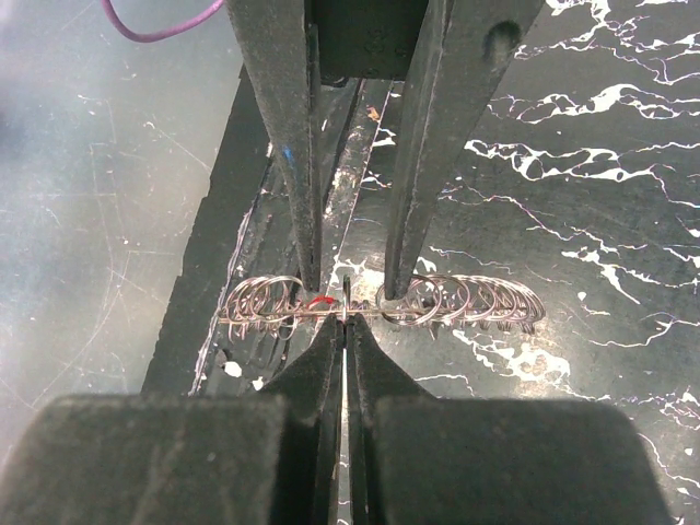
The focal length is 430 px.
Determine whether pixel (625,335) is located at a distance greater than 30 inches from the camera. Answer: Nope.
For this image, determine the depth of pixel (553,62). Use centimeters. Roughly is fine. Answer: About 35 centimeters from the camera.
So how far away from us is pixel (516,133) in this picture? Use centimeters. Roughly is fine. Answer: The depth is 35 centimeters.
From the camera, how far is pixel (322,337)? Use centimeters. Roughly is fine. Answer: Depth: 12 centimeters.
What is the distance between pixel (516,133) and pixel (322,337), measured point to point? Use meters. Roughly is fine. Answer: About 0.30 meters apart.
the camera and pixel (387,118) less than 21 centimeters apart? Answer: Nope.
